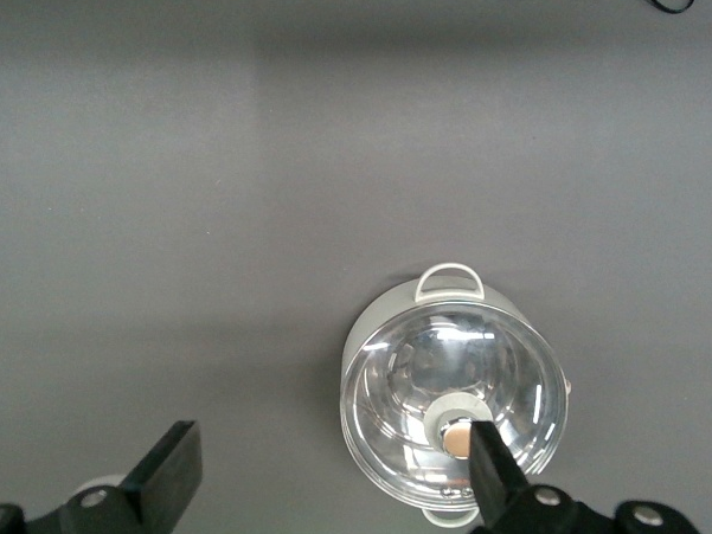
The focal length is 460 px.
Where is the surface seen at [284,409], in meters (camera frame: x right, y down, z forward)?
(-0.097, 0.195, 0.623)

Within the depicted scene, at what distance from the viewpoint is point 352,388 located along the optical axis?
484mm

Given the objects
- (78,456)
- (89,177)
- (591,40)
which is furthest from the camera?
(78,456)

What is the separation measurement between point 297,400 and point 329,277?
17.7 centimetres

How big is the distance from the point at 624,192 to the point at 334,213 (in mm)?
363

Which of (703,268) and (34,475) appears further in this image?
(34,475)

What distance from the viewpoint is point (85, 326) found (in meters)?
0.61

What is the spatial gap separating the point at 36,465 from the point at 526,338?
689 millimetres

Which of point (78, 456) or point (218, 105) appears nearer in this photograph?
point (218, 105)

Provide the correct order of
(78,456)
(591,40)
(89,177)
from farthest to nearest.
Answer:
(78,456) > (89,177) > (591,40)

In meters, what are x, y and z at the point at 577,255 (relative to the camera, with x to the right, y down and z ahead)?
(0.282, -0.015, 0.582)

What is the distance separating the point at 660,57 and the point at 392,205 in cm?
36.1

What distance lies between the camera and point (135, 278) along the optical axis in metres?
0.60

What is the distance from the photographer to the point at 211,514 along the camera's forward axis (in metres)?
0.65

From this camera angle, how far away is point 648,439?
62.1 cm

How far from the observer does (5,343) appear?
0.61 m

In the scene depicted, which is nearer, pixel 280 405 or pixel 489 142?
pixel 489 142

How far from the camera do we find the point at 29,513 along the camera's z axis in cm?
65.4

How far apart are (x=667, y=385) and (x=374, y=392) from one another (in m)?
0.40

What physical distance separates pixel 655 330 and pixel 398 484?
393 millimetres

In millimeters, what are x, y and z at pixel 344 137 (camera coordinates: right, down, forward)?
(-14, -158, 563)

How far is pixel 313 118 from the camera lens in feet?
1.84

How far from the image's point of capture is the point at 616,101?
55.1cm
